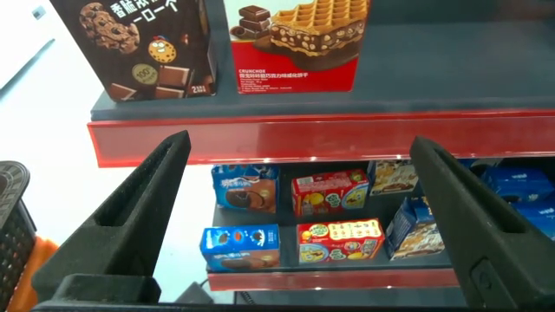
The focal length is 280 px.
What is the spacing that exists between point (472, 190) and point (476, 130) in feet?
0.578

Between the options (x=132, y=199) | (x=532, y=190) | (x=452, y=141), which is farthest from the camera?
(x=532, y=190)

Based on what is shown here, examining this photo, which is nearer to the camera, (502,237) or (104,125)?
(502,237)

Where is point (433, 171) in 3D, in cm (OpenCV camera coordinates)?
(6.0, 0.5, 11.0)

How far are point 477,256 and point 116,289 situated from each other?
0.320 ft

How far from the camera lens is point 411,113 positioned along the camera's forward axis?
9.12 inches

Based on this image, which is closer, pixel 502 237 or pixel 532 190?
pixel 502 237

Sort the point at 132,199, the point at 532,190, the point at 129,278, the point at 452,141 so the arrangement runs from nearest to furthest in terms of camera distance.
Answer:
the point at 129,278
the point at 132,199
the point at 452,141
the point at 532,190

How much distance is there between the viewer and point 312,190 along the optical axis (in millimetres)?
536

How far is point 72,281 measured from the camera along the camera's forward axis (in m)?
0.063

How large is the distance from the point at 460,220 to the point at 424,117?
16.1 cm

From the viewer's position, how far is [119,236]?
0.248 ft

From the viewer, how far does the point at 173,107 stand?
244mm

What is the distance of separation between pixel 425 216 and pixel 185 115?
1.303ft

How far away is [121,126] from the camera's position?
0.245m

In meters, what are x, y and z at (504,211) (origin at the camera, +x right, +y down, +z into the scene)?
(0.068, 0.016, 0.085)

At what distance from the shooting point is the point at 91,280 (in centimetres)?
6.4

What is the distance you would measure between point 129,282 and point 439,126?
0.805 feet

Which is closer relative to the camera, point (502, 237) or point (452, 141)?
point (502, 237)

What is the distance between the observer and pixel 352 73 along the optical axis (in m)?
0.234

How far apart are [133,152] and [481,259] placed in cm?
26.1

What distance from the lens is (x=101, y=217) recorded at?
0.265ft

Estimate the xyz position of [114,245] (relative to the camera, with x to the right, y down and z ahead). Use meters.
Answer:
(-0.042, 0.022, 0.073)
